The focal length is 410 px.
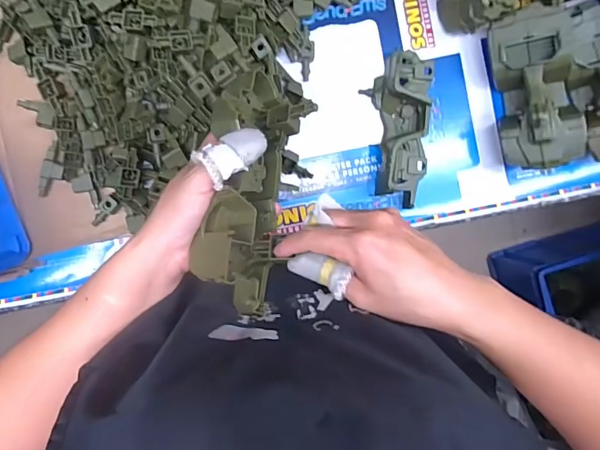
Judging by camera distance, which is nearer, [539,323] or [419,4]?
[539,323]

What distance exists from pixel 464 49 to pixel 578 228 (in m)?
0.968

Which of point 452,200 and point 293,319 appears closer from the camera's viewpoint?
point 293,319

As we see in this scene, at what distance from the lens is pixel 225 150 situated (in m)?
0.280

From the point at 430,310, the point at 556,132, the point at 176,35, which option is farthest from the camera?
the point at 556,132

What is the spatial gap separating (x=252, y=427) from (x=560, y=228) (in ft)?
4.421

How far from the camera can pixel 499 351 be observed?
272 mm

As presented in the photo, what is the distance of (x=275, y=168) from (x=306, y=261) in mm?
89

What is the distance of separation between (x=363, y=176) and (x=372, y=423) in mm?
380

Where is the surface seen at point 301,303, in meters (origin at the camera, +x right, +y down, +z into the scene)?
(-0.001, 0.055, 0.303)

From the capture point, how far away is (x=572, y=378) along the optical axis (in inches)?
10.98

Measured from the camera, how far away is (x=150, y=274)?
284mm

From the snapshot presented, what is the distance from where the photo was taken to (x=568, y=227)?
1.272 m

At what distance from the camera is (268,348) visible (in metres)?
0.238

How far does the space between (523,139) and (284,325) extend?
1.231ft

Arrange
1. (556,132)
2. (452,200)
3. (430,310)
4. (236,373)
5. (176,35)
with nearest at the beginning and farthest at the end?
(236,373), (430,310), (176,35), (556,132), (452,200)

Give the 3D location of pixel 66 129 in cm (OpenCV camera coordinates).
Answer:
(-26.9, -10.9, 43.9)

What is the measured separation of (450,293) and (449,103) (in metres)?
0.335

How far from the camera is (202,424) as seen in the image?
0.170 m

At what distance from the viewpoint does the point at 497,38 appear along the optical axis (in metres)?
0.484

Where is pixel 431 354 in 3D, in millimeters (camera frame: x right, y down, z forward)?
(72, 71, 251)

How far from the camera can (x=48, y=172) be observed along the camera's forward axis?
0.451 meters

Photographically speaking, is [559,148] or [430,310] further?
[559,148]
